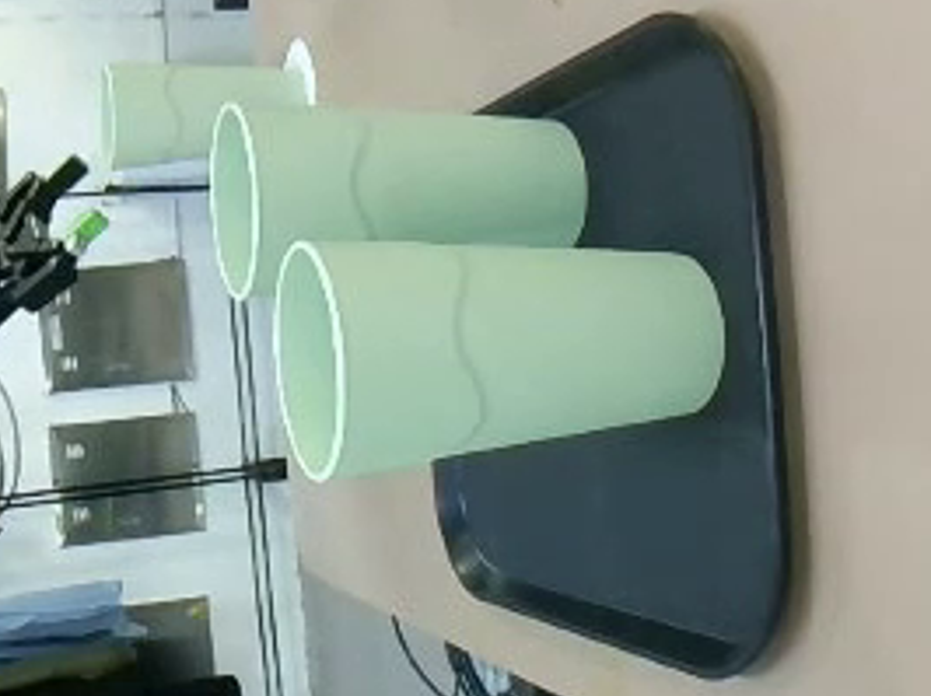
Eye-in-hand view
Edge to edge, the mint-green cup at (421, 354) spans 7 centimeters.
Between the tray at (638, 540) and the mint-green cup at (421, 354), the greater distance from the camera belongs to the tray.
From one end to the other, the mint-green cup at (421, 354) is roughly 17 centimeters.
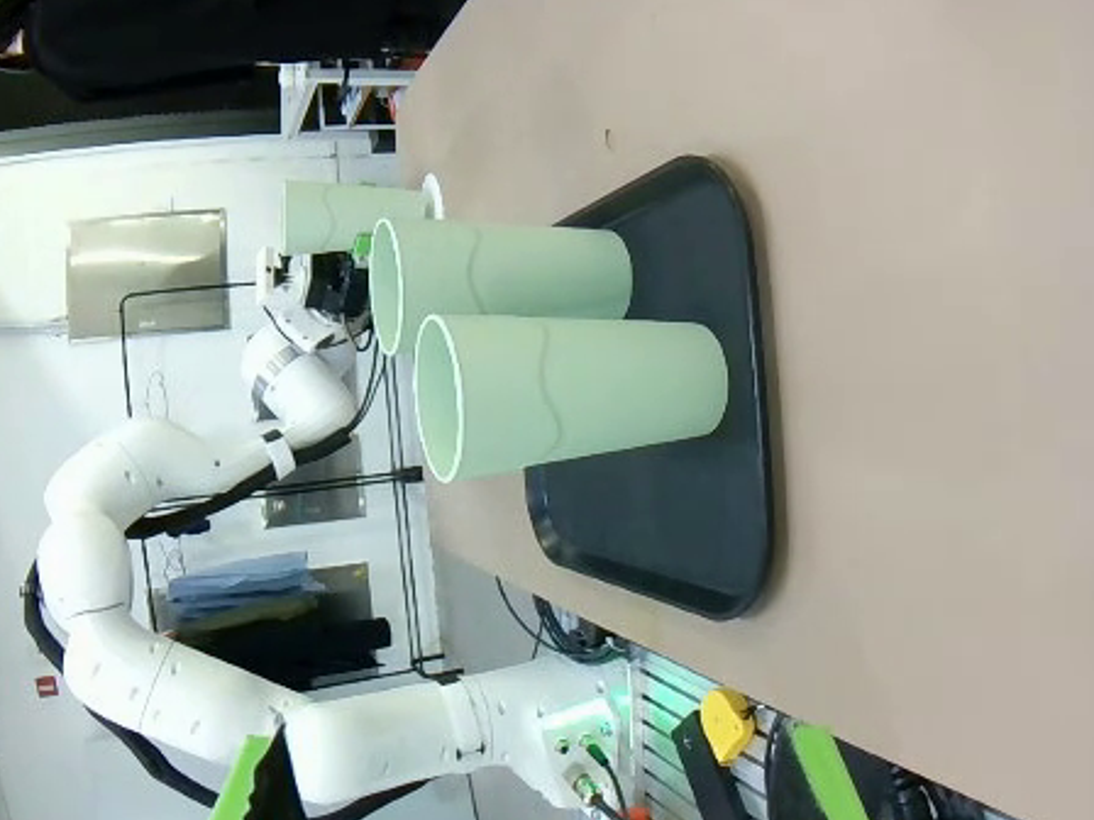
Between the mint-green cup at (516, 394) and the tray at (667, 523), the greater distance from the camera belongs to the tray.
